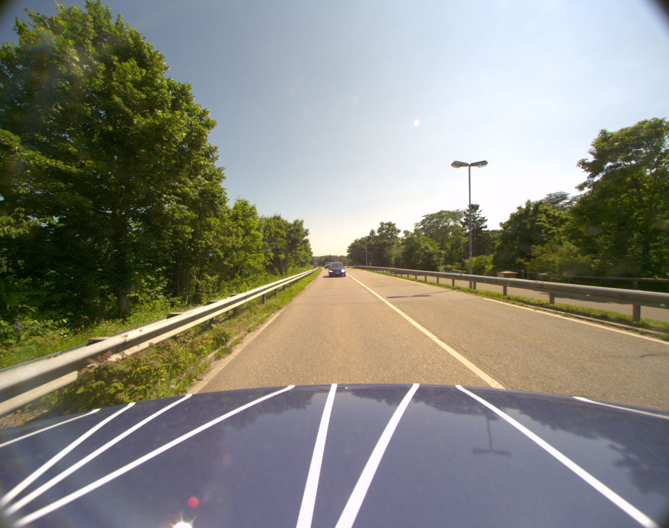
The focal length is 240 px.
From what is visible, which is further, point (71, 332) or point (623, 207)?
point (623, 207)

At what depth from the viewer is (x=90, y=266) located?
280 inches

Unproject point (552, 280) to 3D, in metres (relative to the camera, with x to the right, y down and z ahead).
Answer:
(13.35, 0.98, 14.80)

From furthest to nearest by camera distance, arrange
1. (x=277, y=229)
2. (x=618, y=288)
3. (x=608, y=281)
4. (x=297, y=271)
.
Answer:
(x=297, y=271), (x=277, y=229), (x=608, y=281), (x=618, y=288)

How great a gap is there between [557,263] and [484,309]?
10.4m

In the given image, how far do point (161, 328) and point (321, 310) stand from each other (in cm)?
501

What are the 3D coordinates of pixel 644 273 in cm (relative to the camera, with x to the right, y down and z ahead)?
(1207, 36, 941)

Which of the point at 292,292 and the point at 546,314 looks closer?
the point at 546,314

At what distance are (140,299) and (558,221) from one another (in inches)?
1090

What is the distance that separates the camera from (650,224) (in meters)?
11.9

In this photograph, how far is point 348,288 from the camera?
16317mm

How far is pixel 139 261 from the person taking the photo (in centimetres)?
833

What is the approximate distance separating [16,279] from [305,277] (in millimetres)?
17145

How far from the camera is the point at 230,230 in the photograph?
12977 millimetres

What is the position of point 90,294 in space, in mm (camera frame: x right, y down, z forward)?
(-8176, 1033, 8108)

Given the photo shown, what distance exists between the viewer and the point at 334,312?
8674mm

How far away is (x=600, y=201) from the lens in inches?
469

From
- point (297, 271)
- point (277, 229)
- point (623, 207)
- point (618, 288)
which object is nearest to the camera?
point (618, 288)

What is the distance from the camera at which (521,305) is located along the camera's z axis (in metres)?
9.44

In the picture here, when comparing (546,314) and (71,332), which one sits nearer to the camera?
(546,314)

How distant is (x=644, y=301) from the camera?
9.21m

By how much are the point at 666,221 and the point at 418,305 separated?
39.3 ft

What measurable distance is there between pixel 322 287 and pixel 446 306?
877cm
